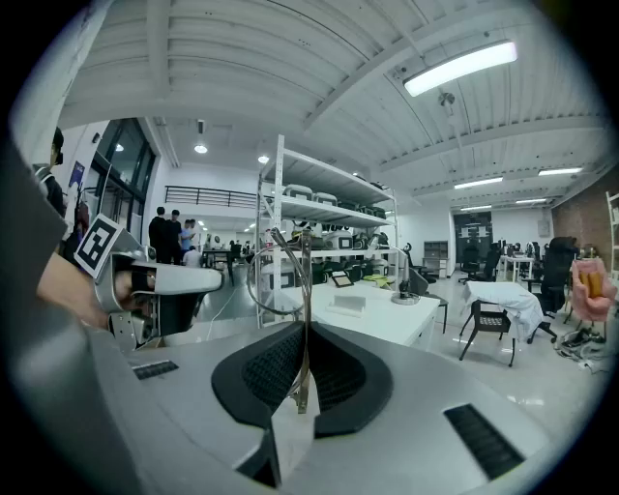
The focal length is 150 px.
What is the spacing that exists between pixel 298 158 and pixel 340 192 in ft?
3.27

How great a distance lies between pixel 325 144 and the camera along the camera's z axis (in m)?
2.04

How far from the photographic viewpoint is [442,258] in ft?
12.05

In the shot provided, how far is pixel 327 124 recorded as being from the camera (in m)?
1.78

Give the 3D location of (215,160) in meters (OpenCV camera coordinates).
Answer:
(-3.776, -3.522, 4.762)

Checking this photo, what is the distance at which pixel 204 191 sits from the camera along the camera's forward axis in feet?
17.07

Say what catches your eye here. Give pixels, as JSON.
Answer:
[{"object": "grey glasses case", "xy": [349, 304]}]

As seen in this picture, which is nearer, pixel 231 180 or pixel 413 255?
pixel 413 255

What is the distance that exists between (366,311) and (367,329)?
6.41 inches

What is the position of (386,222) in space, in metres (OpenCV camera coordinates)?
(1.072, -0.344, 1.882)

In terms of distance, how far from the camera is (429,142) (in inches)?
70.44

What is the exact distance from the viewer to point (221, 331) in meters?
1.22

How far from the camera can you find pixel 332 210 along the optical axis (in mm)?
1298

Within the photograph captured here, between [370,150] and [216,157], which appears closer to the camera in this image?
[370,150]

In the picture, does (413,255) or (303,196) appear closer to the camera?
(303,196)

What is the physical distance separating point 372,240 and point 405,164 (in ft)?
9.07

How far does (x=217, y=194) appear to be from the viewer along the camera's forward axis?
213.60 inches

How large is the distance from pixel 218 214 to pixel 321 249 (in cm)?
591.8
